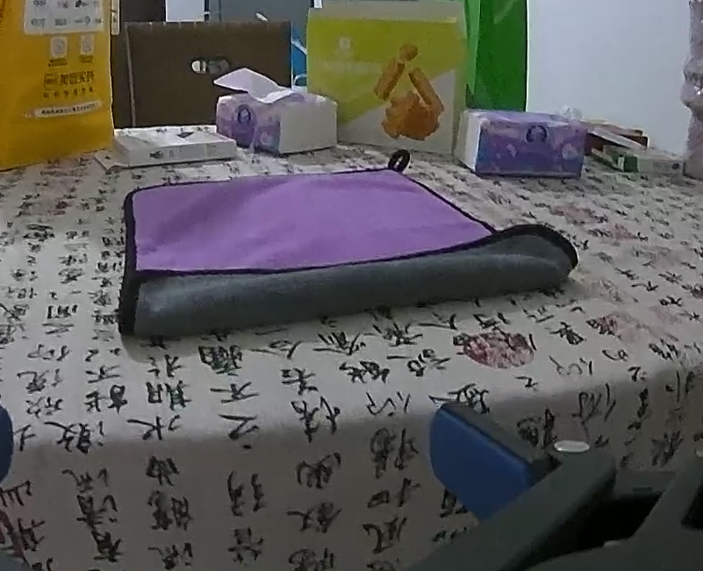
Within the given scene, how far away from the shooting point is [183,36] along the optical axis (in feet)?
4.68

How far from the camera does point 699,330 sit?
0.38m

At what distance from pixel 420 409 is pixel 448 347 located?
2.48 inches

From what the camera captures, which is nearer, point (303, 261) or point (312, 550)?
point (312, 550)

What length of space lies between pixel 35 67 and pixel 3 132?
85 millimetres

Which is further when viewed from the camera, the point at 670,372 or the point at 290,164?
the point at 290,164

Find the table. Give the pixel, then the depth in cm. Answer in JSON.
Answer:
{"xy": [52, 348], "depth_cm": 31.1}

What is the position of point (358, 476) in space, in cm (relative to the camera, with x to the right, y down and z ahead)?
(0.5, 8.4, 28.2)

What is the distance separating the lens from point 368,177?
656 mm

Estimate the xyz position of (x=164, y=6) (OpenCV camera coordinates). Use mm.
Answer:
(-1372, -2140, 4548)

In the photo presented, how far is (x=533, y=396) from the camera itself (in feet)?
1.00

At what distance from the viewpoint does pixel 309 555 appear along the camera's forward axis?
0.960 feet

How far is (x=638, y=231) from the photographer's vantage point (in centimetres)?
55.7

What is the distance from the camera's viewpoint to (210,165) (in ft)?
2.32

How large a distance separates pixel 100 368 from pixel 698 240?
0.52m

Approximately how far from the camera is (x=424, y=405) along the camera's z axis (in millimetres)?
291

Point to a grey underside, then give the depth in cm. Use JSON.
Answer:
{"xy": [322, 292], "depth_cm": 36.7}

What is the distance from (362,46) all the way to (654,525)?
2.664 feet

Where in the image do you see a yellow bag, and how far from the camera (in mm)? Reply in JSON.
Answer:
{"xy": [39, 41], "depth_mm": 640}

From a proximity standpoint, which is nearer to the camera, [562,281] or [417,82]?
[562,281]
